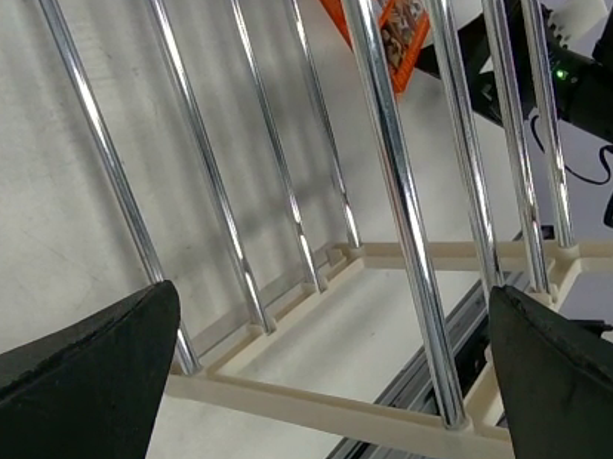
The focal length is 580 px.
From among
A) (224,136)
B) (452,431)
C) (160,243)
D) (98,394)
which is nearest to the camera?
(98,394)

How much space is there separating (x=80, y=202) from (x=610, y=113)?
408 mm

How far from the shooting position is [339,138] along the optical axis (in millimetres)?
482

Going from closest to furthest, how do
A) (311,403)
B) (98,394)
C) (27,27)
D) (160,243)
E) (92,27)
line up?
(98,394) < (311,403) < (27,27) < (92,27) < (160,243)

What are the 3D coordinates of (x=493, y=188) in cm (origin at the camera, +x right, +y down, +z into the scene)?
(23.5, -5.1, 71.5)

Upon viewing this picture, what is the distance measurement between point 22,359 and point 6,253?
21.0 centimetres

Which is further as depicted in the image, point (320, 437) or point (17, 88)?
point (320, 437)

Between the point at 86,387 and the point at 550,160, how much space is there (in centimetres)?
30.0

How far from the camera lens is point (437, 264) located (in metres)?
0.355

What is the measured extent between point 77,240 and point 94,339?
22.0cm

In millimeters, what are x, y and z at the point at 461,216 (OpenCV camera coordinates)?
(176, -14, 651)

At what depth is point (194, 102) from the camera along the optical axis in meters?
0.343

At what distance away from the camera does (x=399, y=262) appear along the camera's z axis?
0.437m

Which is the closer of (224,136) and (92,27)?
(92,27)

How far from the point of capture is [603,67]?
46.3cm

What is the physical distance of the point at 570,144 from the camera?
813mm

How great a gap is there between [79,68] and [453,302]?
0.467m

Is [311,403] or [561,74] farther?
[561,74]

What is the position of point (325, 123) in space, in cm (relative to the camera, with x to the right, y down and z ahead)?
(1.5, -8.1, 44.7)

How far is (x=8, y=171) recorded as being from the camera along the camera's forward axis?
28.5 cm

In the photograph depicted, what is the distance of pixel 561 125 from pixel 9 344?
76.1 centimetres

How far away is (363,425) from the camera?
25.2cm

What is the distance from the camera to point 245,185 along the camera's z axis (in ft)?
1.315
